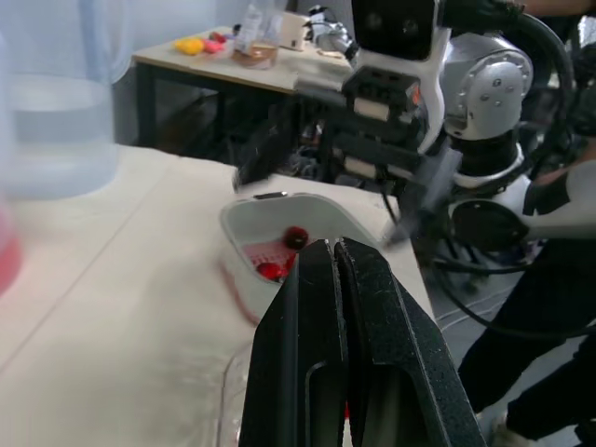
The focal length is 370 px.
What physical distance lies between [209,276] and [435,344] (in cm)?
36.8

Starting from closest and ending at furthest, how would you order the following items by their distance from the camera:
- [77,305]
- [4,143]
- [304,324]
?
[304,324], [4,143], [77,305]

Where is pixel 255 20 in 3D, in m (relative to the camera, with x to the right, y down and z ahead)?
(-0.153, -0.694, 1.231)

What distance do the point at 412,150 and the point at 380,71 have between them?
0.145ft

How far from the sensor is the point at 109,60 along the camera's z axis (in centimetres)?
49.1

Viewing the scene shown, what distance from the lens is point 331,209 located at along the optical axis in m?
0.451

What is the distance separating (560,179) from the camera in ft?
1.029

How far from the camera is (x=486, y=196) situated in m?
0.321

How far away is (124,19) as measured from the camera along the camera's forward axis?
0.505 meters

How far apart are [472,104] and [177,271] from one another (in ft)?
1.082

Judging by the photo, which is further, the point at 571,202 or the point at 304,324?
the point at 571,202

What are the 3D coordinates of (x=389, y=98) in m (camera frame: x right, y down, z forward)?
(0.044, -0.063, 0.181)

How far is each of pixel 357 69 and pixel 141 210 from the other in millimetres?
397

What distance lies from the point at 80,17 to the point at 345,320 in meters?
0.507

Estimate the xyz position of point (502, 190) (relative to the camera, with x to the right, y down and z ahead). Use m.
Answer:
(0.174, -0.030, 0.315)

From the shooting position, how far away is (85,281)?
14.90 inches

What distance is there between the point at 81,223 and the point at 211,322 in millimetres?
231

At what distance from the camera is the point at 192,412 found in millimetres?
281

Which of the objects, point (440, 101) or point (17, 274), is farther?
point (17, 274)

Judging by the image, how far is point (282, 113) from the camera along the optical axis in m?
0.191

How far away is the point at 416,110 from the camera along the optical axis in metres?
0.185

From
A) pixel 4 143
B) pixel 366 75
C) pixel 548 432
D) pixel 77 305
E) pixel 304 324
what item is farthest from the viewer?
pixel 548 432

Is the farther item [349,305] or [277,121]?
[277,121]
